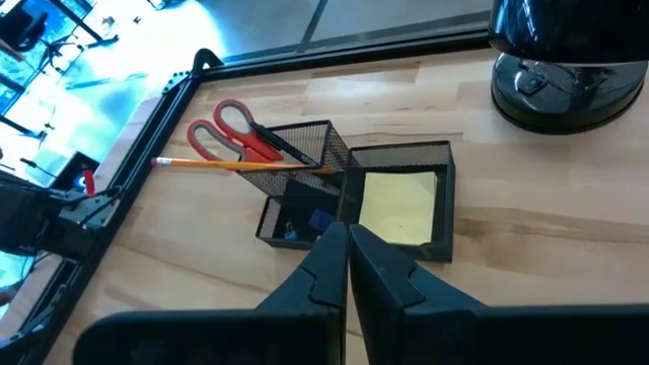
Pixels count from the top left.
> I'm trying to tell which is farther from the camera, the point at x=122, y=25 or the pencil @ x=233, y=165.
the point at x=122, y=25
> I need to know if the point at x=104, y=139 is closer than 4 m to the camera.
yes
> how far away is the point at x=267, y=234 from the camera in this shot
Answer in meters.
0.412 m
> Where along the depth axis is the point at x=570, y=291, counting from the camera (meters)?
0.264 m
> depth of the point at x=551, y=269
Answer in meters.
0.277 m
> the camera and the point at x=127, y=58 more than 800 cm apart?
no
